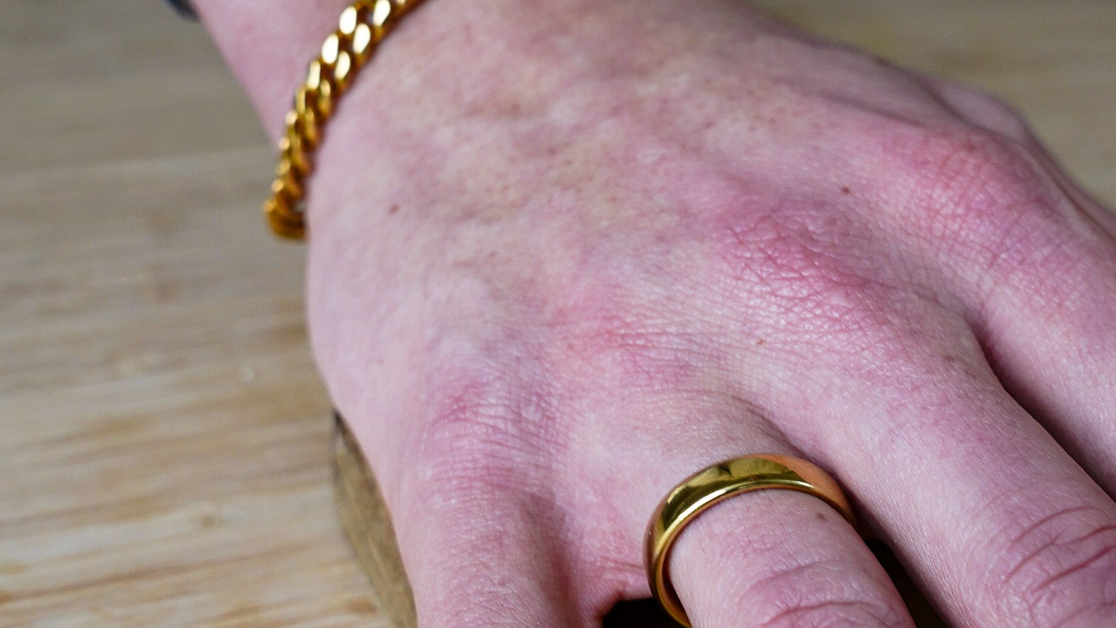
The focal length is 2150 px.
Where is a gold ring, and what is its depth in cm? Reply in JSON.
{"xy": [722, 491], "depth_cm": 22.9}
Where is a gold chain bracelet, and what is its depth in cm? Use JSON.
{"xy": [397, 0], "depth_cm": 28.3}
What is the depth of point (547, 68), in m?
0.28
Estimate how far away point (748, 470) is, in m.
0.23
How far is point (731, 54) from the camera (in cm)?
27.8
